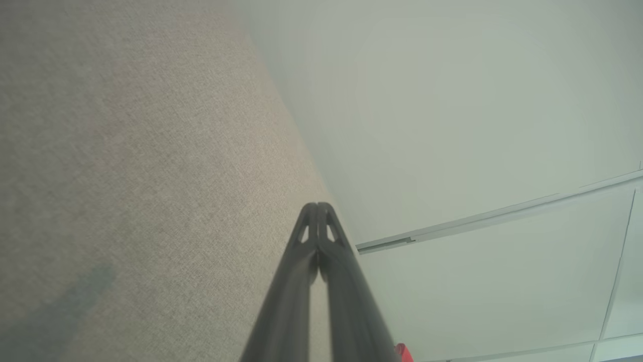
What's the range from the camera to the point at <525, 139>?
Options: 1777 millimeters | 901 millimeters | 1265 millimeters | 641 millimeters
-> 641 millimeters
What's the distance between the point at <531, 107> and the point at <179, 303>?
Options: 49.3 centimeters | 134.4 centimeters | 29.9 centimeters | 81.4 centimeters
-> 81.4 centimeters
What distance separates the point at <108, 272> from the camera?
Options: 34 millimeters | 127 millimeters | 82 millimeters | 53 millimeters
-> 127 millimeters
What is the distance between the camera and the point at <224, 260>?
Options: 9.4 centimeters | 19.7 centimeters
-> 19.7 centimeters
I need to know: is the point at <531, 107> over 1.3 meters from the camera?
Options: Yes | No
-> No
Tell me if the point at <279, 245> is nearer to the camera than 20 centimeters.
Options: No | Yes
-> No
